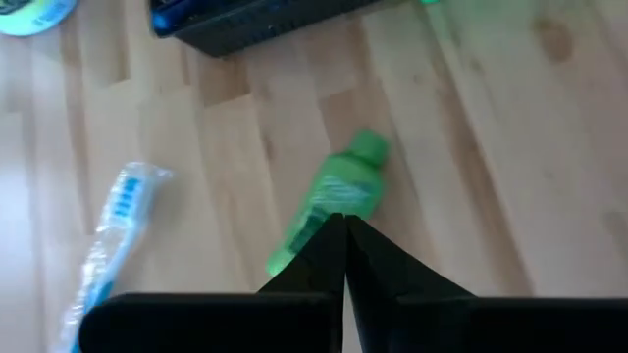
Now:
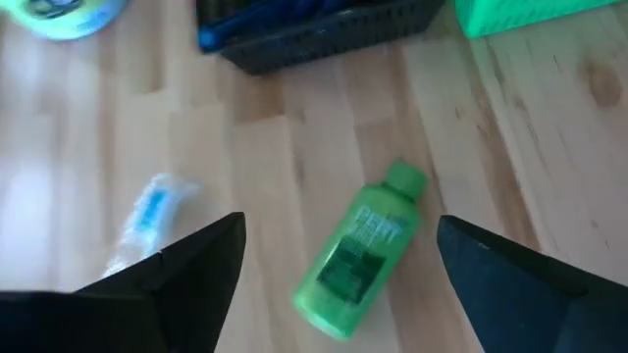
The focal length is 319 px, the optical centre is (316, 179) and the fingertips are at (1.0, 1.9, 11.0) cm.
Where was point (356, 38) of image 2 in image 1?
[312, 11]
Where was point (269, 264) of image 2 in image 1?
[244, 238]
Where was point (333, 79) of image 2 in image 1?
[294, 55]
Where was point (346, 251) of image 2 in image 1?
[316, 217]
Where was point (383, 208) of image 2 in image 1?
[348, 175]
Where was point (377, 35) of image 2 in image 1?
[333, 7]
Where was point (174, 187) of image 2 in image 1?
[147, 174]
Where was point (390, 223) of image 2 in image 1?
[355, 188]
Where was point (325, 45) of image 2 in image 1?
[282, 20]
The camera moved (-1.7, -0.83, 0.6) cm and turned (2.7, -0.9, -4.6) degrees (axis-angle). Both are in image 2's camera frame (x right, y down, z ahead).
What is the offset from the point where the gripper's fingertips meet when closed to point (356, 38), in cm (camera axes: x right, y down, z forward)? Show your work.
In image 1: (312, 11)
Lens distortion: small
With the camera's turn undone = (312, 11) rotated by (-2.7, 0.9, 4.6) degrees = (330, 30)
Parallax in x = 330 − 356 = -26 px
Pixels from centre = 330 − 316 = 14 px
Depth = (focal length × move right − pixels from centre × move ahead) / parallax = (319 × (-1.7) − 14 × 0.6) / (-26) = (-542.3 − 8.4) / (-26) = -550.7 / (-26) = 21.2 cm
Right of the camera = (x − centre x) × depth / focal length = (356 − 316) × 21.2 / 319 = 2.7 cm
Down from the camera = (y − centre y) × depth / focal length = (38 − 179) × 21.2 / 319 = -9.4 cm
From the fingertips = (right, down, depth) − fingertips = (2.7, -9.4, 21.2) − (1.0, 1.9, 11.0) = (1.7, -11.3, 10.2) cm
If I closed now, would that point be between the fingertips? no
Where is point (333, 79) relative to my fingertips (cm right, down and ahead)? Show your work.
In image 1: (294, 55)
Lens distortion: small
With the camera's turn undone = (294, 55) rotated by (-2.7, 0.9, 4.6) degrees = (309, 71)
Parallax in x = 309 − 333 = -24 px
Pixels from centre = 309 − 316 = -7 px
Depth = (focal length × move right − pixels from centre × move ahead) / parallax = (319 × (-1.7) − (-7) × 0.6) / (-24) = (-542.3 − (-4.2)) / (-24) = -538.1 / (-24) = 22.4 cm
Right of the camera = (x − centre x) × depth / focal length = (333 − 316) × 22.4 / 319 = 1.2 cm
Down from the camera = (y − centre y) × depth / focal length = (79 − 179) × 22.4 / 319 = -7.0 cm
From the fingertips = (right, down, depth) − fingertips = (1.2, -7.0, 22.4) − (1.0, 1.9, 11.0) = (0.2, -8.9, 11.4) cm
If I closed now, would that point be between the fingertips? no
